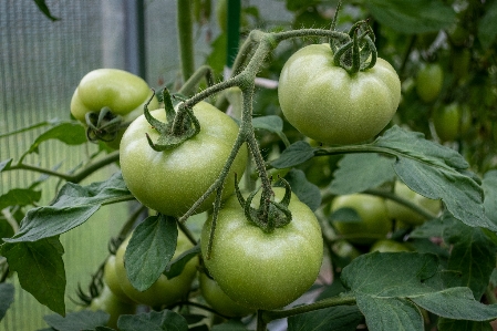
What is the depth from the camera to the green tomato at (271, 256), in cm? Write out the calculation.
Opposite edges: (201, 251), (323, 251)
Physical span parallel to the image plane ≈ 8.1 cm
Apparent span = 323 - 201 = 122 px
Focal length ≈ 550 px
Distance = focal length * physical span / apparent span = 550 * 8.1 / 122 = 36.5 cm
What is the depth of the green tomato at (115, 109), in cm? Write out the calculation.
Opposite edges: (144, 80), (87, 139)
Physical span parallel to the image plane ≈ 8.0 cm
Apparent span = sqrt((144 - 87)^2 + (139 - 80)^2) = 82 px
Distance = focal length * physical span / apparent span = 550 * 8.0 / 82 = 53.7 cm
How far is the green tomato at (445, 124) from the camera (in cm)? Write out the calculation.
Opposite edges: (451, 103), (451, 141)
Physical span parallel to the image plane ≈ 7.8 cm
Apparent span = 141 - 103 = 38 px
Distance = focal length * physical span / apparent span = 550 * 7.8 / 38 = 112.9 cm
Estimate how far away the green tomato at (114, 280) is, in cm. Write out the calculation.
Opposite edges: (110, 255), (129, 304)
Physical span parallel to the image plane ≈ 6.0 cm
Apparent span = sqrt((129 - 110)^2 + (304 - 255)^2) = 53 px
Distance = focal length * physical span / apparent span = 550 * 6.0 / 53 = 62.3 cm
